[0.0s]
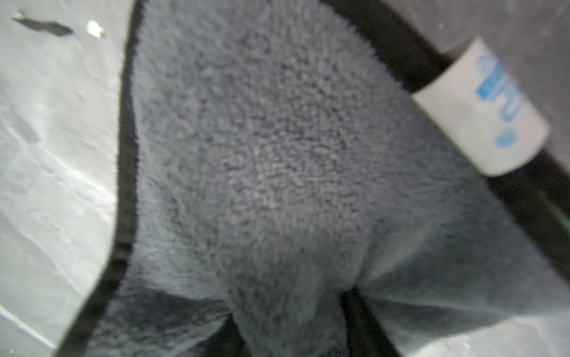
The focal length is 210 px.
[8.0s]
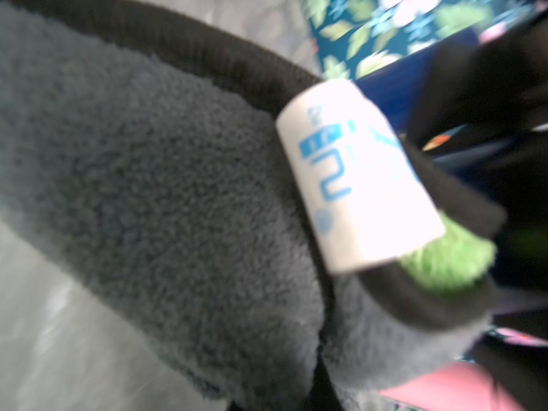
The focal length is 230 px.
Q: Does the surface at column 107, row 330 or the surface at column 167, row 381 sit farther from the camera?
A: The surface at column 167, row 381.
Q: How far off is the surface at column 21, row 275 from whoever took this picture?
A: 12.2 centimetres.
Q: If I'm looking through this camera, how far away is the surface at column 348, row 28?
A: The depth is 42.6 centimetres.
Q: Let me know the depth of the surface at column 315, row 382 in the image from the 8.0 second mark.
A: The depth is 6.7 centimetres.
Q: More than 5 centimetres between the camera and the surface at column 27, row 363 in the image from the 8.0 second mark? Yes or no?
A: Yes.
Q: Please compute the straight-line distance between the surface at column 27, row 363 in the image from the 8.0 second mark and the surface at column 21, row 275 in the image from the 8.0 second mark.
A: Around 4.1 centimetres, point to point.
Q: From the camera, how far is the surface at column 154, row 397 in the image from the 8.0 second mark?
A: The depth is 16.4 centimetres.
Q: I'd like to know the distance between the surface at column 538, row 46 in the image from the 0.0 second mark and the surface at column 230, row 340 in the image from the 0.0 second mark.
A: Roughly 12.3 centimetres.
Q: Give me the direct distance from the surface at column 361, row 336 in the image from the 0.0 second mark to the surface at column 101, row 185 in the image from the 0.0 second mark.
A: About 12.2 centimetres, straight-line.
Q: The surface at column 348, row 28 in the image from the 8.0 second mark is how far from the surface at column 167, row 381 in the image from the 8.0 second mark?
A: That's roughly 54.6 centimetres.
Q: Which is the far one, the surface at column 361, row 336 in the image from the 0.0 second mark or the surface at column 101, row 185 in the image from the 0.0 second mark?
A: The surface at column 101, row 185 in the image from the 0.0 second mark, by depth.
